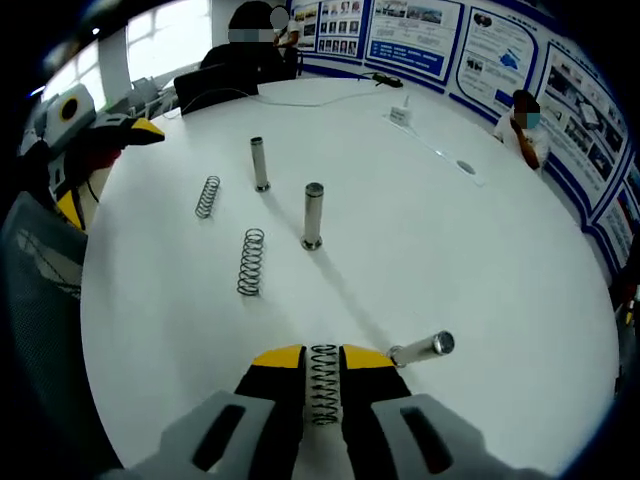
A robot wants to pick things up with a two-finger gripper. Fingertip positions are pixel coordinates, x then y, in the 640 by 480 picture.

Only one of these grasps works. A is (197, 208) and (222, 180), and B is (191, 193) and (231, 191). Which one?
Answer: B

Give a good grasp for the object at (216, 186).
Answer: [[194, 197], [224, 194]]

